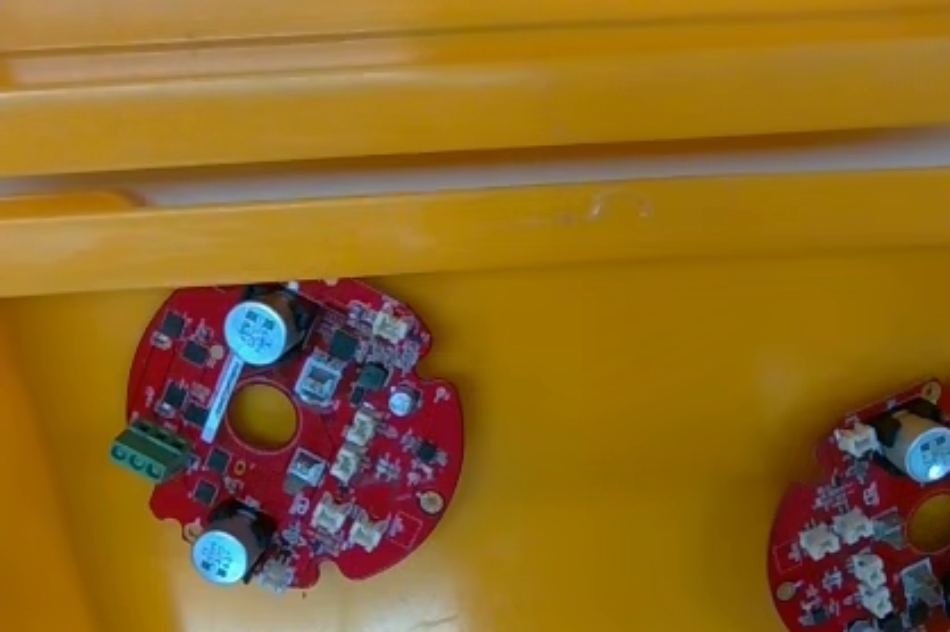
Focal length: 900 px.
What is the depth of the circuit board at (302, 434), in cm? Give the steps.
Real span ≈ 8.0 cm
Edges: (168, 443), (463, 425)
Apparent span = √((463 − 168)² + (443 − 425)²) = 296 px
Distance from the camera = focal length × real span / apparent span = 900 × 8.0 / 296 = 24.3 cm
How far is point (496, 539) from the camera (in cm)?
26.5
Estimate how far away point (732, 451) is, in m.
0.258
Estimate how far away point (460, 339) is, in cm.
23.9
